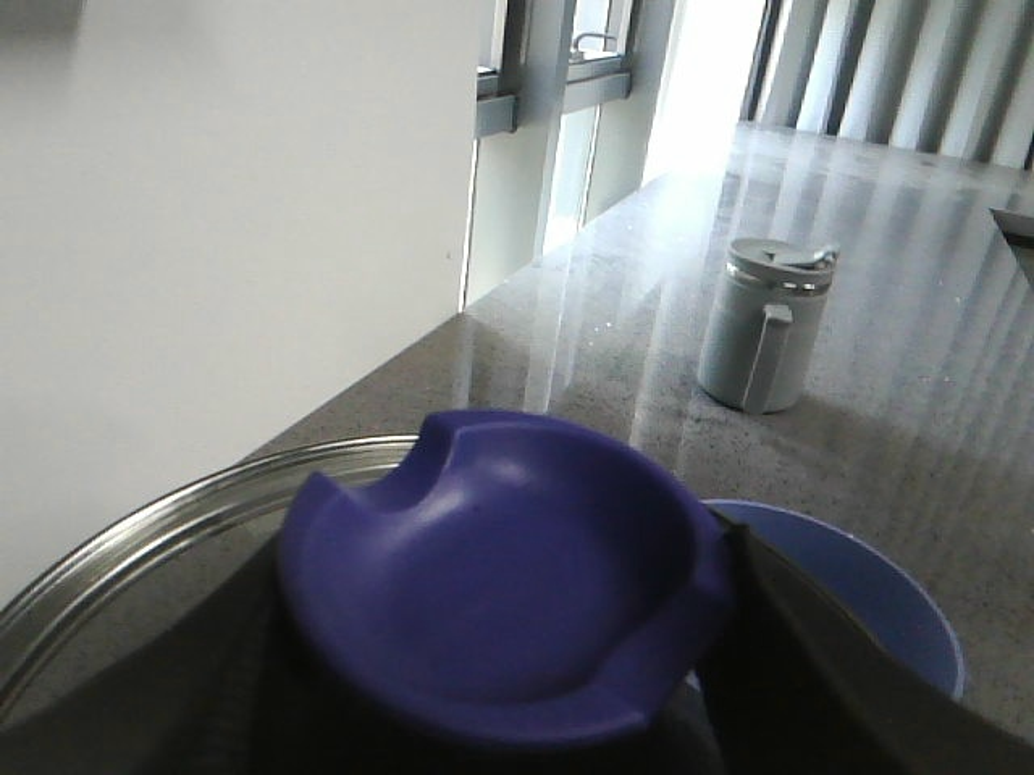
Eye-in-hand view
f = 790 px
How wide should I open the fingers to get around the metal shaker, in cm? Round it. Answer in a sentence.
The estimated width of the metal shaker is 8 centimetres.

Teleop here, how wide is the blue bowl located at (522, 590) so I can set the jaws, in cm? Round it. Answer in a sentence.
The estimated width of the blue bowl located at (522, 590) is 5 centimetres.

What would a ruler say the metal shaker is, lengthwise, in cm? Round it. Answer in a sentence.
The estimated length of the metal shaker is 14 centimetres.

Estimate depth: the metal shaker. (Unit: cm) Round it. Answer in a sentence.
From where the picture was taken, the metal shaker is about 61 centimetres away.

